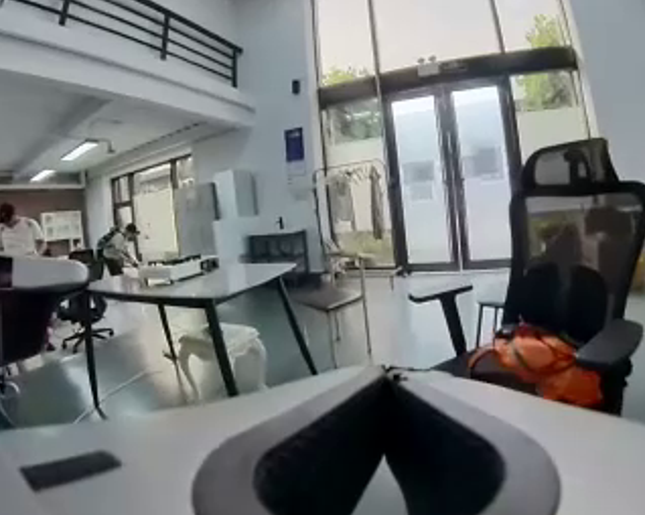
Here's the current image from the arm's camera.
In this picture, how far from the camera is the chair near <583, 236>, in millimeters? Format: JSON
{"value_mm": 752}
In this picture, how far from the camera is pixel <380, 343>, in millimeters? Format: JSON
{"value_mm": 2272}
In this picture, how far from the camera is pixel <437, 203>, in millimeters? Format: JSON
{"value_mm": 3777}
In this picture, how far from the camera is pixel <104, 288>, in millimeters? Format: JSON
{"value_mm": 1585}
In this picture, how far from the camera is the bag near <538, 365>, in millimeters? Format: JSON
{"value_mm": 634}
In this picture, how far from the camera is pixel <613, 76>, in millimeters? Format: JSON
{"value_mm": 2125}
